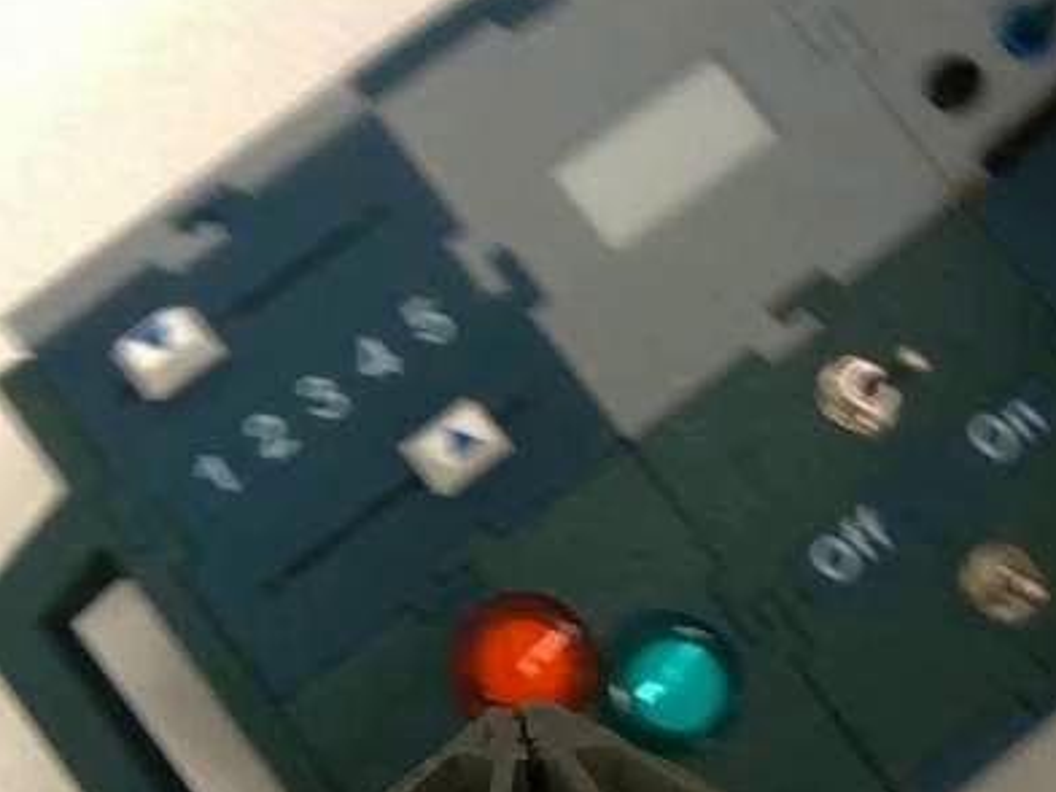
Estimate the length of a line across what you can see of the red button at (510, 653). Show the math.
Physical size ≈ 3.1 cm
Endpoints: (455, 656), (595, 649)
Size in pixels = √((595 − 455)² + (656 − 649)²) = 140 px
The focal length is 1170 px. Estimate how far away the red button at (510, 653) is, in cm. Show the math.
Depth = focal length × physical size / size in pixels = 1170 × 3.1 / 140 = 25.9 cm
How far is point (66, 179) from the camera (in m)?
0.322
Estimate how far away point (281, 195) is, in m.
0.274
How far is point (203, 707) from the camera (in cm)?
30.4
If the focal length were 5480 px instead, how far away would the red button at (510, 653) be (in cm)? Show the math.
Depth = focal length × physical size / size in pixels = 5480 × 3.1 / 140 = 121.3 cm
